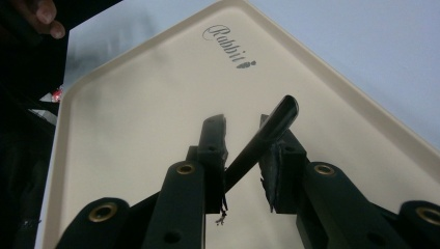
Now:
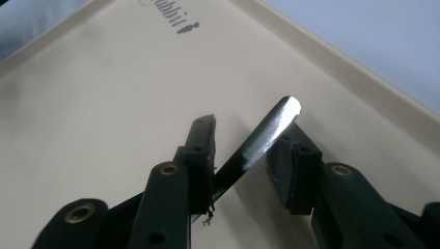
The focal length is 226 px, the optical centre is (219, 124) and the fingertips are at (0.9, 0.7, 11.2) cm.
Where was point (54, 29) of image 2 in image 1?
[131, 51]
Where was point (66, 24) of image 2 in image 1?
[141, 48]
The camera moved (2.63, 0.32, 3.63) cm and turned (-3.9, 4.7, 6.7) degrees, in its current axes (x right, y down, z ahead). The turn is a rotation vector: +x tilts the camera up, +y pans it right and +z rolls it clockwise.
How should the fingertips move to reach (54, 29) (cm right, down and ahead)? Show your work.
Same point in image 1: (131, 51)
Lens distortion: small
Corrected for the turn = (131, 51) rotated by (3.9, -4.7, -6.7) degrees = (97, 43)
Disparity in x = 97 - 54 = 43 px
Pixels from centre = 97 - 219 = -122 px
Depth = (focal length * move right - pixels from centre * move ahead) / disparity = (226 * 2.63 - (-122) * 3.63) / 43 = (594.38 - (-442.86)) / 43 = 1037.24 / 43 = 24.1 cm
Right of the camera ~ -17.8 cm
Down from the camera ~ -10.2 cm
Offset = (right, down, depth) - fingertips = (-17.8, -10.2, 24.1) - (0.9, 0.7, 11.2) = (-18.7, -10.9, 12.9) cm
Is that point where the fingertips would close? no
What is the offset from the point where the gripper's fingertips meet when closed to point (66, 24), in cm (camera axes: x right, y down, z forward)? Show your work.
Same point in image 1: (141, 48)
Lens distortion: small
Corrected for the turn = (141, 48) rotated by (3.9, -4.7, -6.7) degrees = (107, 39)
Disparity in x = 107 - 66 = 41 px
Pixels from centre = 107 - 219 = -112 px
Depth = (focal length * move right - pixels from centre * move ahead) / disparity = (226 * 2.63 - (-112) * 3.63) / 41 = (594.38 - (-406.56)) / 41 = 1000.94 / 41 = 24.4 cm
Right of the camera ~ -16.7 cm
Down from the camera ~ -10.9 cm
Offset = (right, down, depth) - fingertips = (-16.7, -10.9, 24.4) - (0.9, 0.7, 11.2) = (-17.6, -11.6, 13.2) cm
Is that point where the fingertips would close? no
